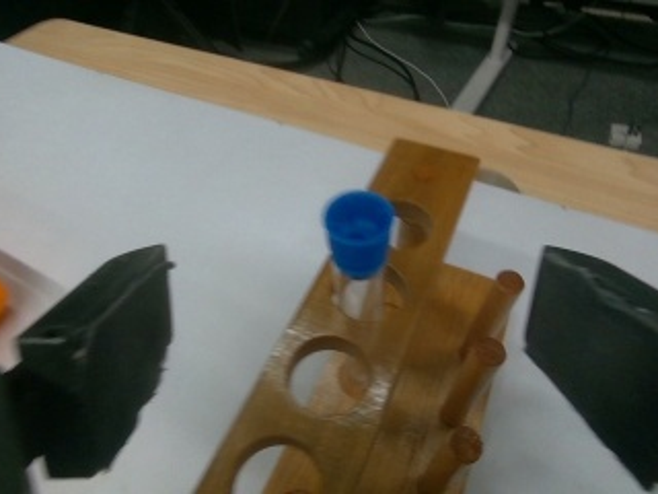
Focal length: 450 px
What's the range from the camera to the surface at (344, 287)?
Maybe 12.0 centimeters.
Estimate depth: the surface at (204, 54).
I'd say 45.2 centimeters.
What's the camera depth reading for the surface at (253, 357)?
Approximately 21.8 centimeters.
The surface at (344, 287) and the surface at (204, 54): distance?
Around 41.4 centimeters.
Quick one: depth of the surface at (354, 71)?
It's about 158.2 centimeters away.
